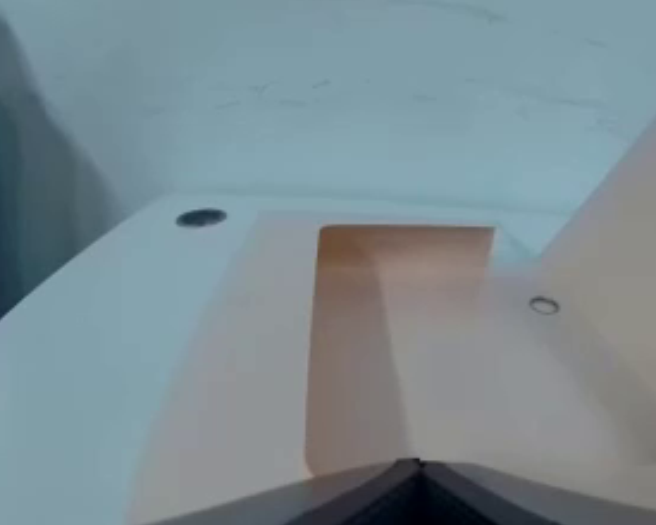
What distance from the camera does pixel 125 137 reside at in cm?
58.7

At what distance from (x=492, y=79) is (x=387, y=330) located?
452 mm

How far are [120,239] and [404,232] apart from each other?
0.350 metres

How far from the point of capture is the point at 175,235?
45.8 centimetres

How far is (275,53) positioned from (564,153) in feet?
1.632

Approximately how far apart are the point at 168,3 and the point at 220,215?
34.1 cm

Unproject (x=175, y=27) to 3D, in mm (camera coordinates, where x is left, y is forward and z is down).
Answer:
(246, 507, -353)

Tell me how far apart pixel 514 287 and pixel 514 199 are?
1.017 feet

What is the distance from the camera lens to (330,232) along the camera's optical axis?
1.038 feet

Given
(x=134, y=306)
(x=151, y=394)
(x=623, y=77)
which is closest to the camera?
(x=151, y=394)

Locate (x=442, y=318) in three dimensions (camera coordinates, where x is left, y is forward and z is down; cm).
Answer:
(-9.5, 29.0, 4.7)

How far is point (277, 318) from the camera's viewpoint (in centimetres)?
20.8

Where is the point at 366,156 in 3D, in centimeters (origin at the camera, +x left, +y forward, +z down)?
(-5.7, 56.8, -17.1)

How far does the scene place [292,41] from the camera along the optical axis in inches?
19.90

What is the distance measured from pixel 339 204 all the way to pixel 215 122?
0.235 m

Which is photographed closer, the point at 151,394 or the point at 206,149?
the point at 151,394

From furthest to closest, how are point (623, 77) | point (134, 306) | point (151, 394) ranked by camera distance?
point (623, 77)
point (134, 306)
point (151, 394)

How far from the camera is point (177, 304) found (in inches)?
12.81

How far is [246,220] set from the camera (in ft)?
1.649

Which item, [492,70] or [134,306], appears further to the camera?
[492,70]

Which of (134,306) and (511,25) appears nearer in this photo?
(134,306)

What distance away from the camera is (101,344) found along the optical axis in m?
0.275

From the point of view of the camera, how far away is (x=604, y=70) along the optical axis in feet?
1.477
